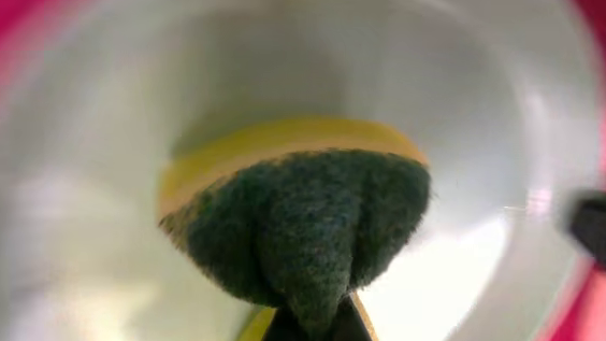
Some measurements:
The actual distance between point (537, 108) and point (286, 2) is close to 94 mm.
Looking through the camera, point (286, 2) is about 84 mm away.
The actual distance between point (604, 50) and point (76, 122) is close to 165 mm.
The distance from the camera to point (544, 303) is 152 mm.
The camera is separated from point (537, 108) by 117 mm.
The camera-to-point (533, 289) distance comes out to 147 mm.
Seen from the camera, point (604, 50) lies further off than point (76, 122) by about 41 mm.
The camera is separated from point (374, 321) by 129 mm.
